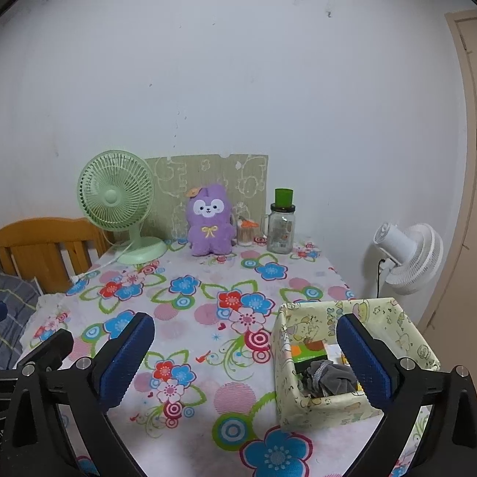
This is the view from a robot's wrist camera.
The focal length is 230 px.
Prompt: If the gripper fingers can only open to 30 cm, is the purple plush toy at x=210, y=232 narrow enough to fit between them? Answer in JSON.
Response: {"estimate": true}

Prompt: Would you say the pale yellow paper-covered box at x=300, y=323 is farther from the viewer than the green fan at x=115, y=184, or closer to the viewer? Answer in JSON.
Response: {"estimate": "closer"}

Prompt: Answer farther or closer: relative to the camera, which way must the purple plush toy at x=210, y=232 move to reach the pale yellow paper-covered box at x=300, y=323? Answer in JSON.
Response: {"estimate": "closer"}

